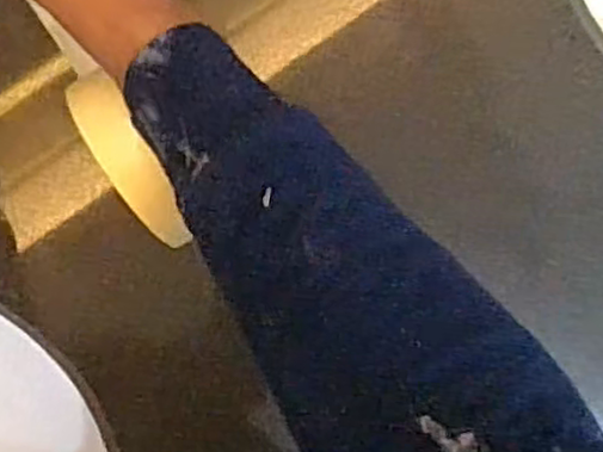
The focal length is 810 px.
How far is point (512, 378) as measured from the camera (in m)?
0.29

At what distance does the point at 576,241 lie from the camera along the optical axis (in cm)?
48.7

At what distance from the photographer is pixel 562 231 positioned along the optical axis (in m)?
0.49

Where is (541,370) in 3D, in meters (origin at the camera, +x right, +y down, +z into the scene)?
(0.086, 0.052, 0.284)

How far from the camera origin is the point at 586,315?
49.4cm

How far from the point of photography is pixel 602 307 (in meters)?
0.49

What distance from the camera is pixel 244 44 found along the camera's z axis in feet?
1.64

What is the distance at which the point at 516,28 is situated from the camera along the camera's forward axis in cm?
47.5

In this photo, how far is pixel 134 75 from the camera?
1.082 feet

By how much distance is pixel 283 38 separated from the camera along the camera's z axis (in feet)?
1.64
